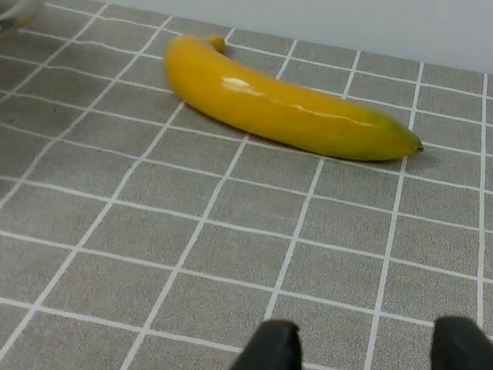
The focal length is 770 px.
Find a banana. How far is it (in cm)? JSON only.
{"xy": [271, 108], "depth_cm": 46.5}
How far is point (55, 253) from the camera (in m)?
0.377
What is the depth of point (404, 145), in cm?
46.5
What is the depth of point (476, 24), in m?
0.587
